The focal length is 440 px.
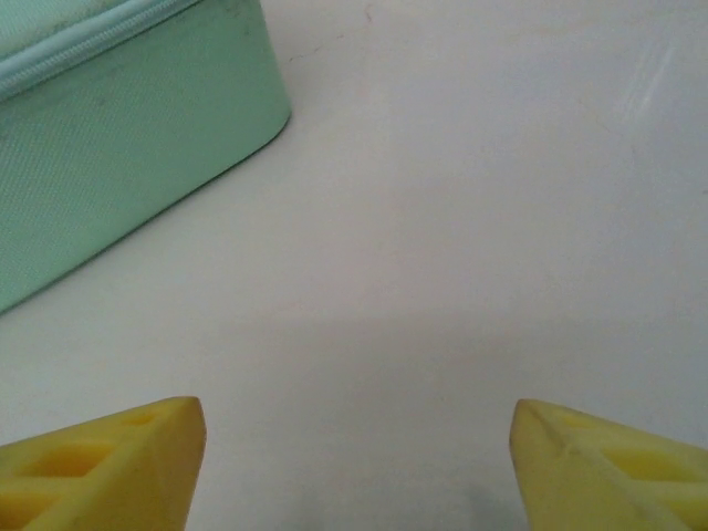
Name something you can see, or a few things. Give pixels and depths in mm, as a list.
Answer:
- mint green zip case (122, 133): 172 mm

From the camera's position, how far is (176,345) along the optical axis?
6.69 inches

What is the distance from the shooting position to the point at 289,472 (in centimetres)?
13.8

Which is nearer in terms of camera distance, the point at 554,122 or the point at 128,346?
the point at 128,346

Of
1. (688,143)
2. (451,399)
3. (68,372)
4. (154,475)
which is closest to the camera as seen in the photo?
(154,475)

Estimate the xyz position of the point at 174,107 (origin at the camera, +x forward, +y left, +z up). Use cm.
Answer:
(18.1, 7.4, 6.6)

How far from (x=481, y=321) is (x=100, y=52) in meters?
0.17

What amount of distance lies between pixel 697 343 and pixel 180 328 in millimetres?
187

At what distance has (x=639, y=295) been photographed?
6.20 inches

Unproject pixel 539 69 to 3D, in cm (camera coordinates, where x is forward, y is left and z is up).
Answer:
(24.3, -10.5, 11.1)

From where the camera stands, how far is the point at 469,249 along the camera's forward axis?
0.18 meters

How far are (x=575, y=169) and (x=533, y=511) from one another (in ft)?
0.52

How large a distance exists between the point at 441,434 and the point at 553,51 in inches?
9.00

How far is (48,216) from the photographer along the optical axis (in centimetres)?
17.3

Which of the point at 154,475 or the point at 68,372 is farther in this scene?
the point at 68,372

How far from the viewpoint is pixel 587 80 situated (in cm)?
23.1

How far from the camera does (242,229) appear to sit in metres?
0.20

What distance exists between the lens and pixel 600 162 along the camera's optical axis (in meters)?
0.20
